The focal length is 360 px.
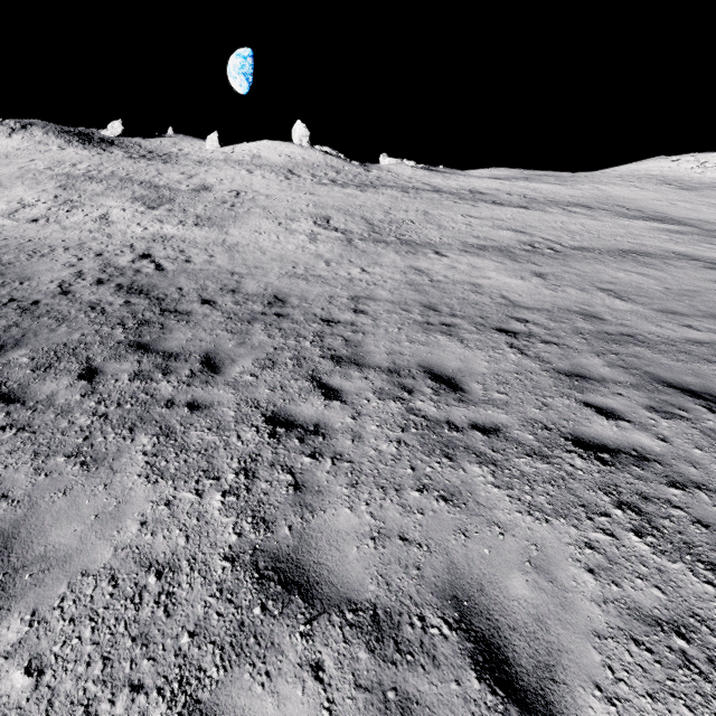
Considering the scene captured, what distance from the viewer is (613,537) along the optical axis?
11.2 feet

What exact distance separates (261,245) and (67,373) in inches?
463

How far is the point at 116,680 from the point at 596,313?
441 inches

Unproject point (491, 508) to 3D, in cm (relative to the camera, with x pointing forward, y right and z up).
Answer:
(370, 138, -155)

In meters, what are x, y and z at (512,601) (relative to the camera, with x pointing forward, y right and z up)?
(2.88, 1.25, -1.96)

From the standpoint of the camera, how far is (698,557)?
10.6 ft

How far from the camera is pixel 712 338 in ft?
26.8

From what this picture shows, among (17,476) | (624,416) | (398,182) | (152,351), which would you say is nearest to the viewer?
(17,476)

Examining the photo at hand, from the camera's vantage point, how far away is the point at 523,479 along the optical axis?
160 inches

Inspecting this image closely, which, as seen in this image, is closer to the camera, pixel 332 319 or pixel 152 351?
pixel 152 351

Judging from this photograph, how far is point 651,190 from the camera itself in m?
37.5

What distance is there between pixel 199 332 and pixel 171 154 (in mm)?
53718

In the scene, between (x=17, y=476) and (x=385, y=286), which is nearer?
(x=17, y=476)

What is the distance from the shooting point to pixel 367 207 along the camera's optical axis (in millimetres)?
24391

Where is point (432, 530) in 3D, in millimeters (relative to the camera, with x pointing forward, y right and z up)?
(3453, 718, -1667)

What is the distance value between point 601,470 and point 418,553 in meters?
2.55

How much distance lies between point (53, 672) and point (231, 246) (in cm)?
1591

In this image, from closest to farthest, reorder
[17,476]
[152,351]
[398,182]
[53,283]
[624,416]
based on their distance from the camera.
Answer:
[17,476] → [624,416] → [152,351] → [53,283] → [398,182]

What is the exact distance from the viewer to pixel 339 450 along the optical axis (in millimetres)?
4465

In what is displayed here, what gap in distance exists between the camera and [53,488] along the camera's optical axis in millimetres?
3812

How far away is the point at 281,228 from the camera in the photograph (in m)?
19.4

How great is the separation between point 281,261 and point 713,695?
47.2ft
